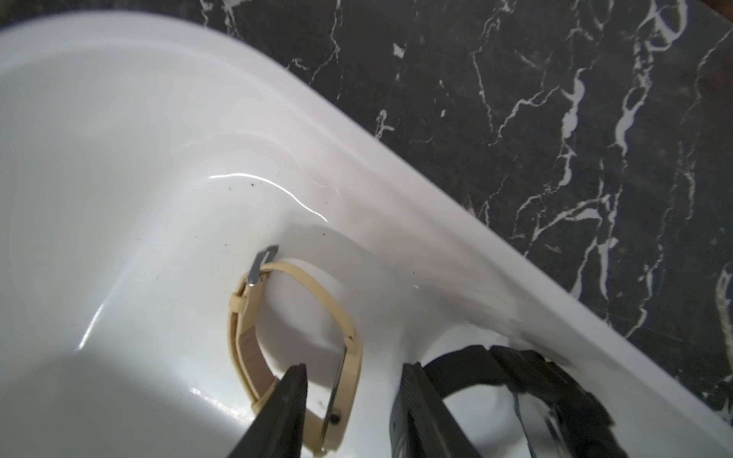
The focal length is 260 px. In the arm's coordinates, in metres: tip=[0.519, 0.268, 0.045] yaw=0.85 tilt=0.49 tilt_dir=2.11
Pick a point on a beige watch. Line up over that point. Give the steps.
Beige watch: pixel (243, 348)
Going straight down, the gripper lands at: (359, 377)
Gap right in the image ~ -0.043 m
Gap up in the image ~ 0.008 m
Image right, in the arm's axes = (cos(yaw), sin(yaw)) = (cos(0.85), sin(0.85)) = (0.660, 0.751)
Image up, in the arm's axes = (-sin(yaw), cos(yaw)) = (-0.751, 0.660)
Move = gap right * image right + gap up * image up = -0.043 * (0.660, 0.751) + 0.008 * (-0.751, 0.660) = (-0.034, -0.027) m
Goal = tip + move = (0.519, 0.268) + (-0.034, -0.027) = (0.485, 0.241) m
Length of the move = sqrt((-0.034)**2 + (-0.027)**2) = 0.043 m
Lined up to begin with (within 0.02 m)? 0.043 >= 0.02, so no
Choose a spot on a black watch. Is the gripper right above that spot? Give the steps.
Black watch: pixel (515, 365)
Going straight down, the gripper lands at: (359, 377)
Gap right in the image ~ 0.065 m
Gap up in the image ~ 0.000 m
Image right, in the arm's axes = (cos(yaw), sin(yaw)) = (cos(0.85), sin(0.85)) = (0.660, 0.751)
Image up, in the arm's axes = (-sin(yaw), cos(yaw)) = (-0.751, 0.660)
Move = gap right * image right + gap up * image up = 0.065 * (0.660, 0.751) + 0.000 * (-0.751, 0.660) = (0.043, 0.049) m
Goal = tip + move = (0.519, 0.268) + (0.043, 0.049) = (0.562, 0.317) m
Length of the move = sqrt(0.043**2 + 0.049**2) = 0.065 m
Lined up (within 0.02 m)? 0.065 >= 0.02, so no
